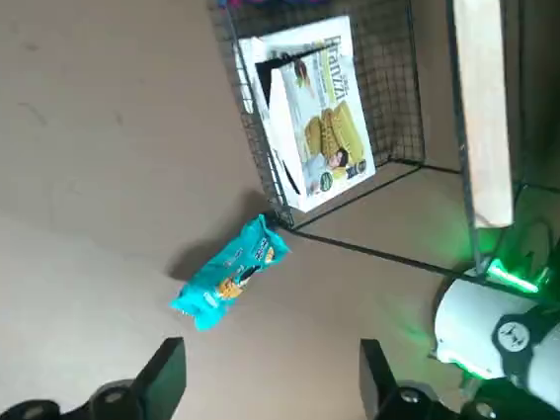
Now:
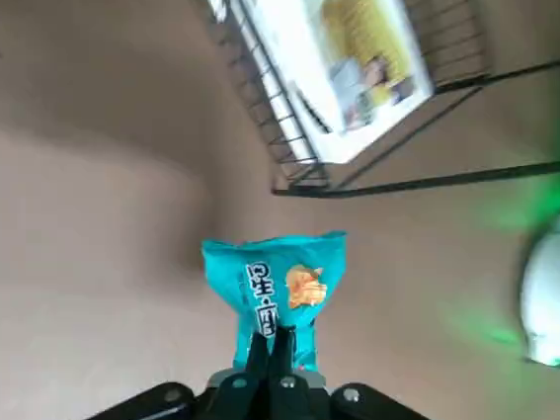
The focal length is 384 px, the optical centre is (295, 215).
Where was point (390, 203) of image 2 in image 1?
[344, 231]
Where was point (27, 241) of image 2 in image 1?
[117, 226]
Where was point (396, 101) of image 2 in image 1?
[349, 176]
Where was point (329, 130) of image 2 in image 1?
[299, 193]
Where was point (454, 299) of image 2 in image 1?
[382, 304]
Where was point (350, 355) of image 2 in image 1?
[296, 326]
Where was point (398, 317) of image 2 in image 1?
[335, 308]
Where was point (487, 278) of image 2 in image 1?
[412, 293]
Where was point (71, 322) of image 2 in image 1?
[132, 274]
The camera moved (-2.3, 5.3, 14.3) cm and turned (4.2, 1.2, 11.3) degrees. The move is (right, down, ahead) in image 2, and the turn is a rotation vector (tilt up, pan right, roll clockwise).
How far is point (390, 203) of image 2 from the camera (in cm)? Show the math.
Match in image 1: (344, 231)
Lens distortion: small
Without the rotation = (344, 231) rotated by (-4.2, -1.2, -11.3) degrees = (341, 250)
Parallax in x = 341 - 390 = -49 px
Pixels from centre = 341 - 295 = 46 px
Depth = (focal length · move right - pixels from centre · move ahead) / parallax = (384 · (-2.3) - 46 · 14.3) / (-49) = (-883.2 - 657.8) / (-49) = -1541 / (-49) = 31.4 cm
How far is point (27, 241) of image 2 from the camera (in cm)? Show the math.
Match in image 1: (117, 226)
Lens distortion: small
Without the rotation = (117, 226) rotated by (-4.2, -1.2, -11.3) degrees = (114, 291)
Parallax in x = 114 - 27 = 87 px
Pixels from centre = 114 - 295 = -181 px
Depth = (focal length · move right - pixels from centre · move ahead) / parallax = (384 · (-2.3) - (-181) · 14.3) / 87 = (-883.2 - (-2588.3)) / 87 = 1705.1 / 87 = 19.6 cm
